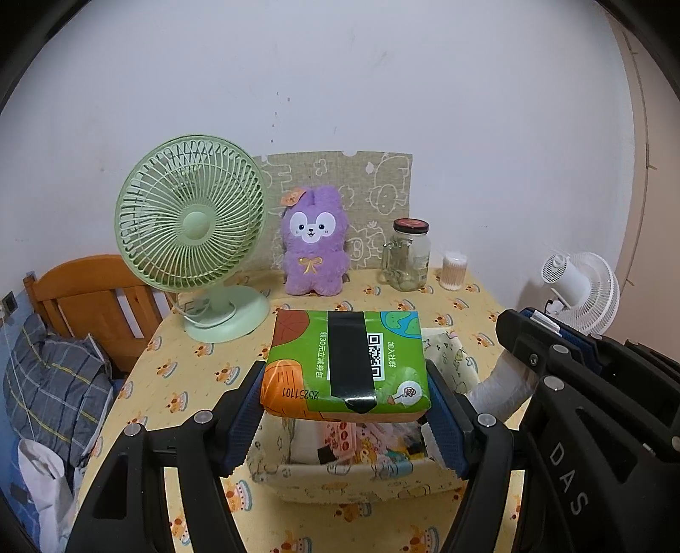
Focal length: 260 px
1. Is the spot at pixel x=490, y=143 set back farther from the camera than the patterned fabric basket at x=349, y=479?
Yes
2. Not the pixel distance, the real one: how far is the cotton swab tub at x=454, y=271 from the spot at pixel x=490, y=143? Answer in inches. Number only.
13.8
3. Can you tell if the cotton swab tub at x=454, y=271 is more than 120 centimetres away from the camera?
No
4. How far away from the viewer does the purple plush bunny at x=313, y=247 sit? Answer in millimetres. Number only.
488
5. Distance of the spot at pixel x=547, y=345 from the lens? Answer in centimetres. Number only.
8.3
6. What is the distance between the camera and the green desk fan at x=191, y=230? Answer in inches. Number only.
10.6
